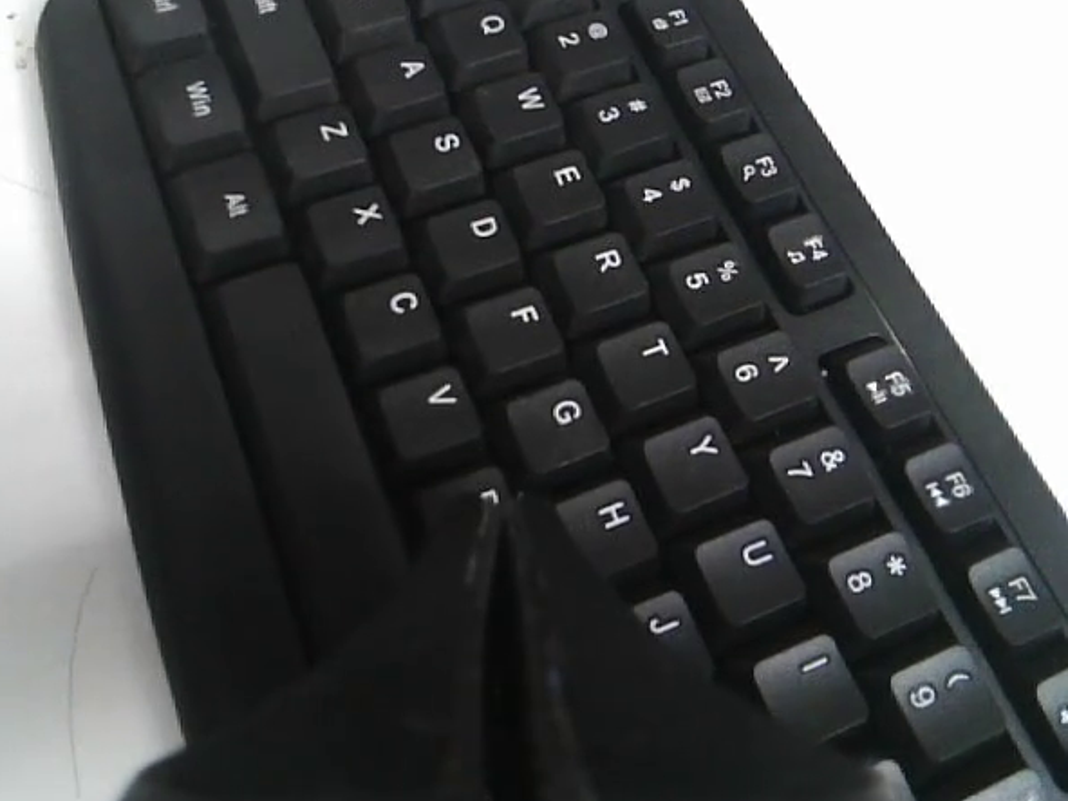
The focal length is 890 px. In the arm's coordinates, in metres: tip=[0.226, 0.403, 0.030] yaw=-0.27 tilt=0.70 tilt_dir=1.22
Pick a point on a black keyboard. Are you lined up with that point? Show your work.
Black keyboard: pixel (430, 232)
Where the gripper would land, going straight down: (486, 616)
Gap right in the image ≈ -0.011 m
Gap up in the image ≈ 0.066 m
Image right, in the arm's axes = (cos(yaw), sin(yaw)) = (cos(-0.27), sin(-0.27)) = (0.964, -0.267)
Image up, in the arm's axes = (-sin(yaw), cos(yaw)) = (0.267, 0.964)
Move = gap right × image right + gap up × image up = -0.011 × (0.964, -0.267) + 0.066 × (0.267, 0.964) = (0.007, 0.067) m
Target = tip + move = (0.226, 0.403) + (0.007, 0.067) = (0.233, 0.470) m
Distance to move = √(0.007² + 0.067²) = 0.067 m
Lined up (within 0.02 m)? 0.067 ≥ 0.02, so no
